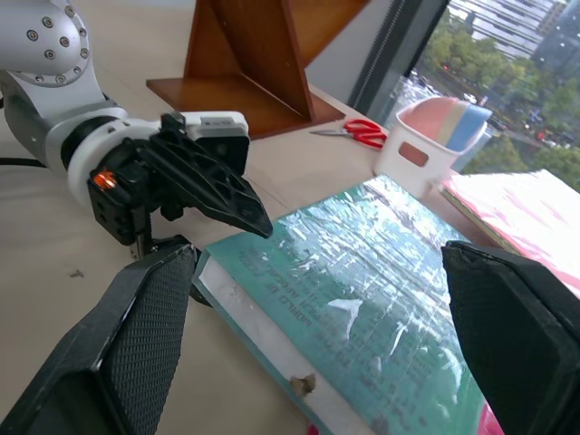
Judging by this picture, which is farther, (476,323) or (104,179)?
(104,179)

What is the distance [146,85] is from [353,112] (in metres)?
0.359

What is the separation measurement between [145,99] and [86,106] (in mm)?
243

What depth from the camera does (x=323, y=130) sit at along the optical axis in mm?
553

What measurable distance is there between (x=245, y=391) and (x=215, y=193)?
113 mm

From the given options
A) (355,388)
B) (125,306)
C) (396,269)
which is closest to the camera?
(125,306)

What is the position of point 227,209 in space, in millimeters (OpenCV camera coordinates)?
(-29, -4, 183)

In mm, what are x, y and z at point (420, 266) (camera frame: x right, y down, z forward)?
(98, 36, 257)

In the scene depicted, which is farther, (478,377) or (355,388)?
(355,388)

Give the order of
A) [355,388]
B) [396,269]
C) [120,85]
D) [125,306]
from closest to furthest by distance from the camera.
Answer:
[125,306]
[355,388]
[396,269]
[120,85]

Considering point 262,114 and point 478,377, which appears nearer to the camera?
point 478,377

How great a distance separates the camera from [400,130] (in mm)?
429

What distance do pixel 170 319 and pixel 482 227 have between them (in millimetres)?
356

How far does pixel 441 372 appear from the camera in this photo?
18.9 centimetres

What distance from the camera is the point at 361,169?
50.7 cm

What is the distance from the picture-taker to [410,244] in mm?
281

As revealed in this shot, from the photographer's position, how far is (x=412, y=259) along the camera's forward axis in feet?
0.860

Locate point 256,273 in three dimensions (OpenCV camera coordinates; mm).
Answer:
(-16, 32, 201)

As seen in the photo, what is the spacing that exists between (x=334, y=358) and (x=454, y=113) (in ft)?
1.152

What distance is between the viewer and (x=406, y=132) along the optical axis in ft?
1.389

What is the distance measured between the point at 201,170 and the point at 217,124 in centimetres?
5.5

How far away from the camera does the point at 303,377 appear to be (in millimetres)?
174

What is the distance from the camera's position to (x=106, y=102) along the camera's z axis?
235 millimetres
